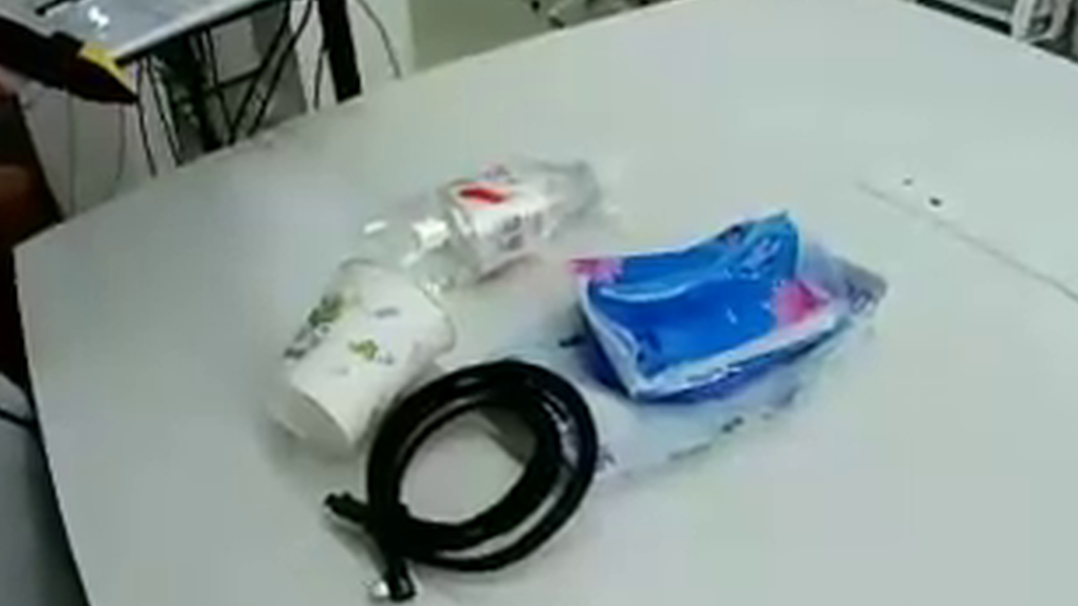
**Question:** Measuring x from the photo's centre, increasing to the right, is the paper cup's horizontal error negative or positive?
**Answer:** negative

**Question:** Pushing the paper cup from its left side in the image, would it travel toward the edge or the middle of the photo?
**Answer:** the middle

